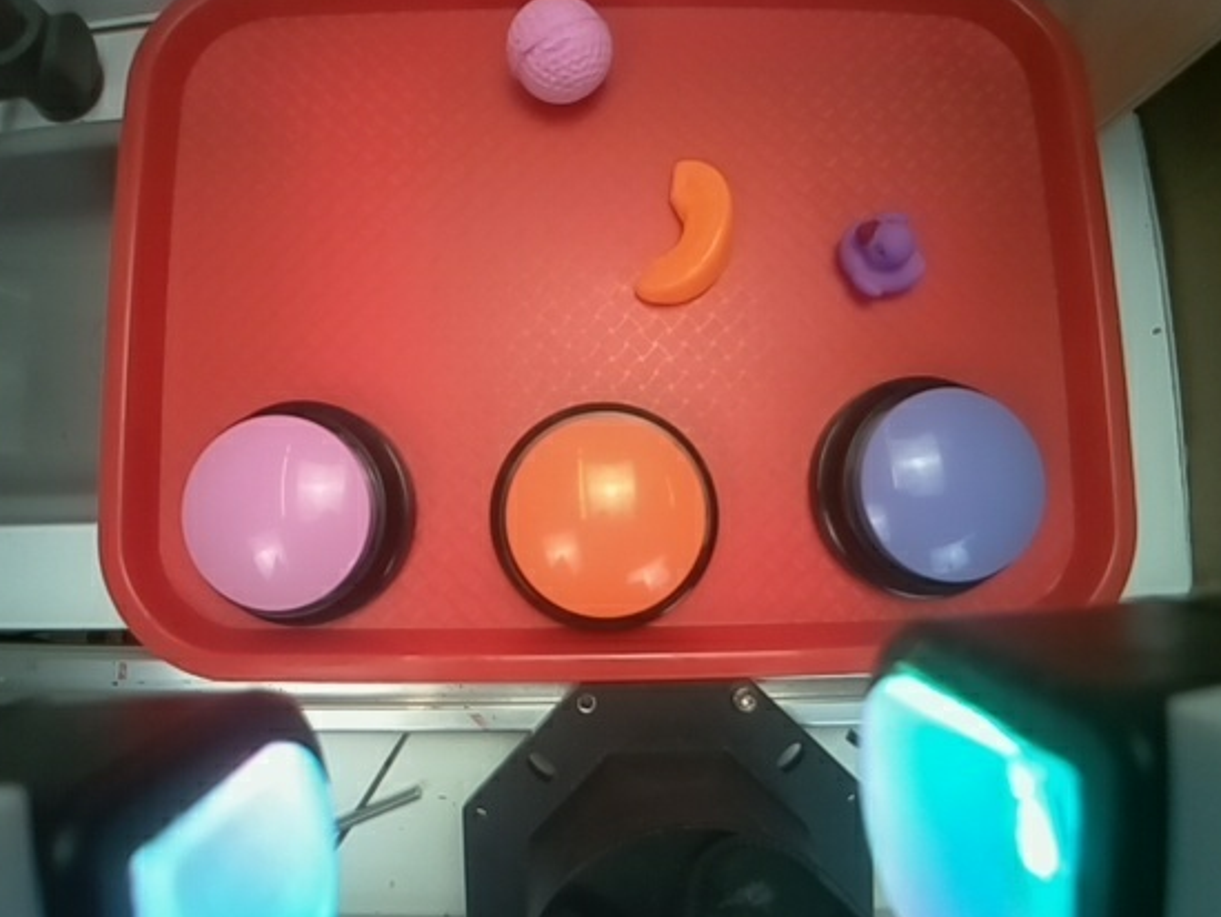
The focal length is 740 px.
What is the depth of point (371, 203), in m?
0.301
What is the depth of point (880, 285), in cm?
29.2
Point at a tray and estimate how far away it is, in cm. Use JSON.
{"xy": [378, 220], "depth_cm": 30.1}
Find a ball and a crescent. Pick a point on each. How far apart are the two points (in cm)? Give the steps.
Ball: pixel (558, 45), depth ≈ 28.1 cm
Crescent: pixel (691, 236), depth ≈ 29.4 cm
Offset across the image ≈ 9.0 cm
Depth offset = 29.4 - 28.1 = 1.3 cm
Straight-line distance = √(offset across the image² + depth offset²) = √(9.0² + 1.3²) = 9.1 cm
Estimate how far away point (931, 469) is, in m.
0.263
